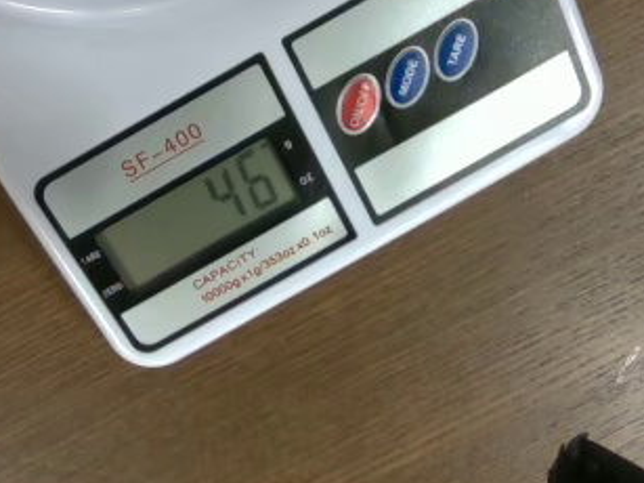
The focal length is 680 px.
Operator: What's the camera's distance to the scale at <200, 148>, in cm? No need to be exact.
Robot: 17 cm
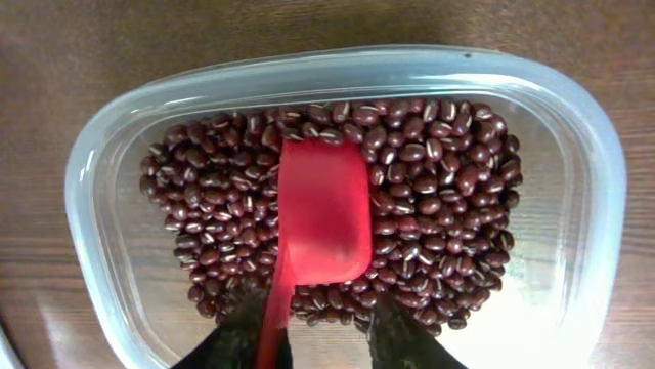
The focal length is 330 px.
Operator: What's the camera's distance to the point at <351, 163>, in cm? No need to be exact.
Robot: 11 cm
